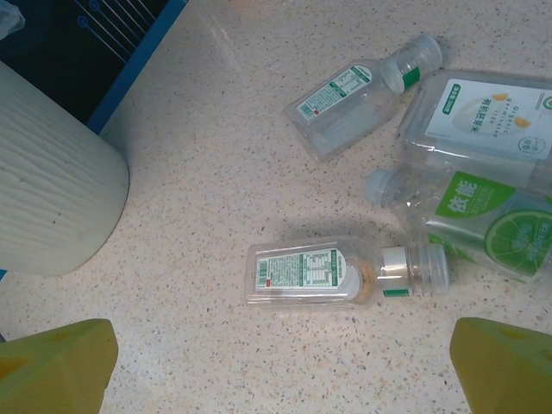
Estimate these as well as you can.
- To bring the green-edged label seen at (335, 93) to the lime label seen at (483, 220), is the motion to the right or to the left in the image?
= right
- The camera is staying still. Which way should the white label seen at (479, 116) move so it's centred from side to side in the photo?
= left
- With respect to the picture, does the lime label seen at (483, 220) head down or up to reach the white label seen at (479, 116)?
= up
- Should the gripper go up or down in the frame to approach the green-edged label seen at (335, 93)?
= up
